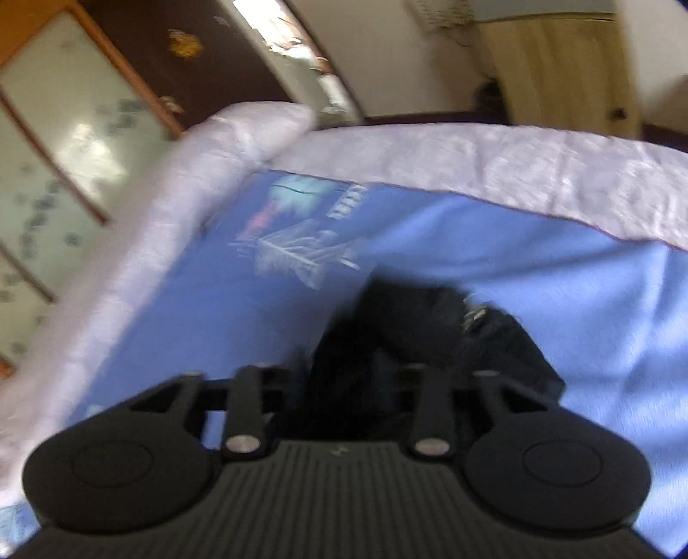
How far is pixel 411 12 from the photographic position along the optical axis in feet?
3.469

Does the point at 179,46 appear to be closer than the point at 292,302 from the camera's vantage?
No

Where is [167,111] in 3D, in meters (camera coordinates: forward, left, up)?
(1.626, 1.087, 1.028)

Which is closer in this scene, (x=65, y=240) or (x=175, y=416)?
(x=175, y=416)

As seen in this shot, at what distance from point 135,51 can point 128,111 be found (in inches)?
23.29

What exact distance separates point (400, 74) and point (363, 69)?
0.903 ft

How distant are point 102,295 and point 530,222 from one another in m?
0.803

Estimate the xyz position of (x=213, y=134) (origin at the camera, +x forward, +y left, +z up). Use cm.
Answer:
(68.0, 30.3, 33.7)

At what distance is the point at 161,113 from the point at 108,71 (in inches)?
20.20

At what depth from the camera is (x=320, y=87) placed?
98.22 inches

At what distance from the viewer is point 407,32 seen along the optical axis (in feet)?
3.867

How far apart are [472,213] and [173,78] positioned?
2.409 meters

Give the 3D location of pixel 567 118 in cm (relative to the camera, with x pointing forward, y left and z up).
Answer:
(60.0, -59.5, 40.3)

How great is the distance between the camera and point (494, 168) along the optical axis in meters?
0.289

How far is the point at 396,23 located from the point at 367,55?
13.40 inches

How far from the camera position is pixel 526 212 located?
23.4cm

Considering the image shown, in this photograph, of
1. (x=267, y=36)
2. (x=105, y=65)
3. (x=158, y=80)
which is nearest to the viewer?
(x=105, y=65)

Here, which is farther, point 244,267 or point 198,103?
point 198,103

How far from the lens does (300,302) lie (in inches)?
13.85

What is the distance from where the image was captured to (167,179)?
65.4cm

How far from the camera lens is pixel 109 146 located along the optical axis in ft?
4.805

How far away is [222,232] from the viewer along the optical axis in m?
0.617

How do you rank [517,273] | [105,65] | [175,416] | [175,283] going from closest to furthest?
[175,416] < [517,273] < [175,283] < [105,65]
